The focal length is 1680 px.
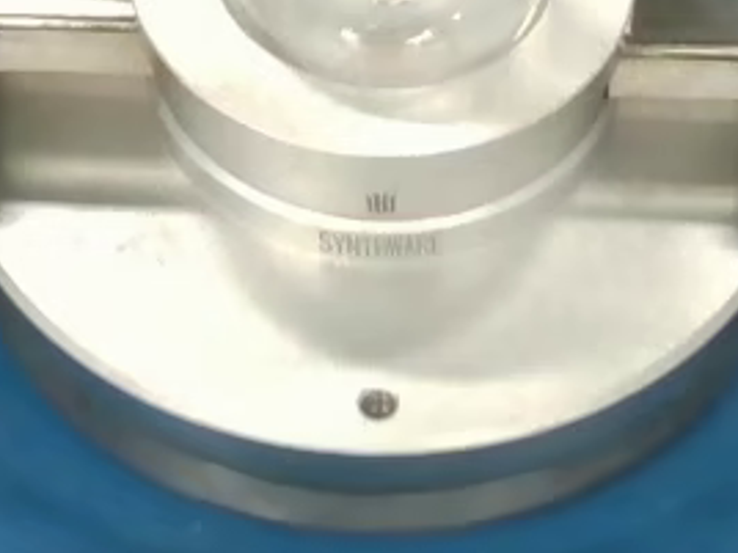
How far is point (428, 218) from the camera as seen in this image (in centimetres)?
25.9

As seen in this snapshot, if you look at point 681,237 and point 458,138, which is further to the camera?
point 681,237

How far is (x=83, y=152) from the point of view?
0.920 feet

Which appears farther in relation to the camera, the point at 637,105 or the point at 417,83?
the point at 637,105

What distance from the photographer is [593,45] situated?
0.840 ft

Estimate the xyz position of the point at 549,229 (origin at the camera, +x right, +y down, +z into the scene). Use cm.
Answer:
(2.9, -0.8, 27.0)

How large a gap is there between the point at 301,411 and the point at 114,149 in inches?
2.21

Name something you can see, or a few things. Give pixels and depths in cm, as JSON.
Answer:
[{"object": "round metal heating block", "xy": [373, 196], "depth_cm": 25.6}]

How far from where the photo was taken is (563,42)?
0.840ft

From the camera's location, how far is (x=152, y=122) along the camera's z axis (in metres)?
0.280

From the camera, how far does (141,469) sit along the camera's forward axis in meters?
0.277

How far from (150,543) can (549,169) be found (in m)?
0.088

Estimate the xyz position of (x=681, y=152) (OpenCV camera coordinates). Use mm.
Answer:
(52, -21, 277)

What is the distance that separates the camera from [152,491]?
0.917 ft

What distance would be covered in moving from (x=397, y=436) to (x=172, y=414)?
0.034m

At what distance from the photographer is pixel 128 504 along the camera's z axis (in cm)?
27.9

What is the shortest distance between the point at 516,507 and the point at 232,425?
0.049 m
